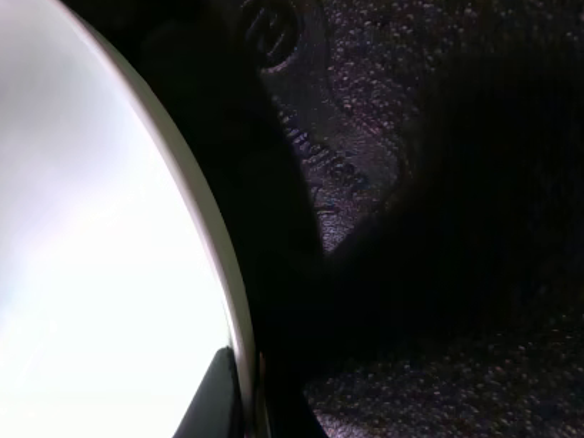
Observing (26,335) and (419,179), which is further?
(26,335)

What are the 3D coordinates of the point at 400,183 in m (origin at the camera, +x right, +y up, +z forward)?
(0.018, 0.006, 0.081)

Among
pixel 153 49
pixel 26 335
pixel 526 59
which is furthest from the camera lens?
pixel 26 335

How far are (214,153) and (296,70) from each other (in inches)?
0.90

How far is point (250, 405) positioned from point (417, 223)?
4.3 cm

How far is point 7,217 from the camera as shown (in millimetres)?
117

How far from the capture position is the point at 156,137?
8.8cm

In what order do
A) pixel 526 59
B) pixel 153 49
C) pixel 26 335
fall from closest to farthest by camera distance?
pixel 526 59
pixel 153 49
pixel 26 335

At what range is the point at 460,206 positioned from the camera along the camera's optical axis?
79mm

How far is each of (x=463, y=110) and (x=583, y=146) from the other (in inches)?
0.67

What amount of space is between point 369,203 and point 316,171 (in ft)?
0.036

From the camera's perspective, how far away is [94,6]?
0.095 meters

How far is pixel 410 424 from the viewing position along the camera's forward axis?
0.090 metres

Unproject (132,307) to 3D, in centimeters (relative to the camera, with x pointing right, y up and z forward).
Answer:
(-3.8, -2.1, 10.6)

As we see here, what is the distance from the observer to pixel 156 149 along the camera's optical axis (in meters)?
0.090

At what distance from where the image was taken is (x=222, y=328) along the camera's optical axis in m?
0.095

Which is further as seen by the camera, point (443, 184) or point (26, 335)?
point (26, 335)

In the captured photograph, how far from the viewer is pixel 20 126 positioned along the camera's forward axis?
0.107m

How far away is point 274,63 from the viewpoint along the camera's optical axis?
8.4 cm

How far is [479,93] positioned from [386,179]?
1.9 centimetres

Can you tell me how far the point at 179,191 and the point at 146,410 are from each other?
0.059 metres

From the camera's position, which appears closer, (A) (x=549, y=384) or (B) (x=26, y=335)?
(A) (x=549, y=384)

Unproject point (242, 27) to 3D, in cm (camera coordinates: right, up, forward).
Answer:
(-0.9, 3.5, 8.5)
